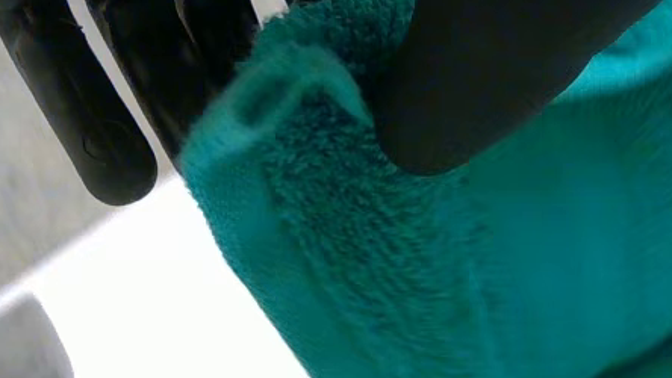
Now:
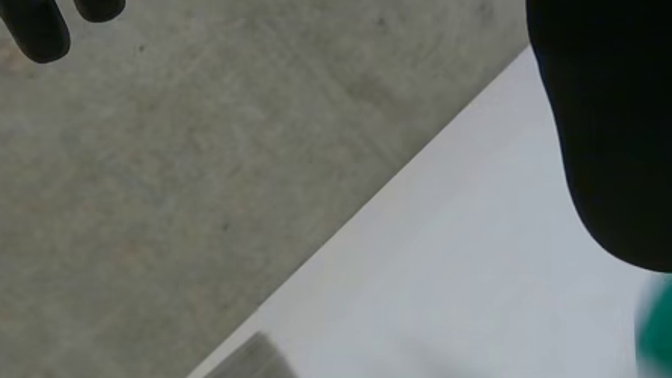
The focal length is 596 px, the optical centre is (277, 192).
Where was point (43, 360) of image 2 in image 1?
out of view
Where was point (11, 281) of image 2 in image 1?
out of view
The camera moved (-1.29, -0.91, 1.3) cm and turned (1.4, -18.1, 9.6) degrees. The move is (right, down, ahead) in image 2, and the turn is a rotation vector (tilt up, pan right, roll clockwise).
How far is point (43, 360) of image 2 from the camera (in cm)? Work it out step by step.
In image 1: out of view, so can't triangulate
Depth by eye ≈ 68.9 cm
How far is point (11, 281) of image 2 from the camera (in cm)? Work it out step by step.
In image 1: out of view, so can't triangulate
Depth by eye ≈ 67.2 cm
